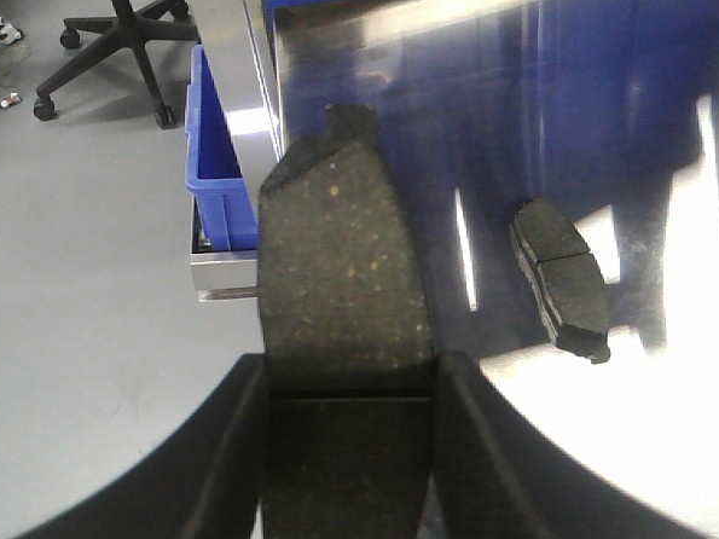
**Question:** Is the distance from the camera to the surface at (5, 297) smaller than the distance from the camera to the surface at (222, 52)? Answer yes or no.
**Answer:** no

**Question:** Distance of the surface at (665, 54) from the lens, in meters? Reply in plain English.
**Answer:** It's 0.48 metres away.

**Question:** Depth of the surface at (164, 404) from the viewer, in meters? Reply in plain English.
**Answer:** Depth: 1.21 metres.

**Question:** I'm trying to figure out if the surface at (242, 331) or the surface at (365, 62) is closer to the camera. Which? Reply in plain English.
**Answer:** The surface at (365, 62), by the look of it.

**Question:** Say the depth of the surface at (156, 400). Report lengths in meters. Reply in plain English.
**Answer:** Roughly 1.22 metres from the viewpoint.

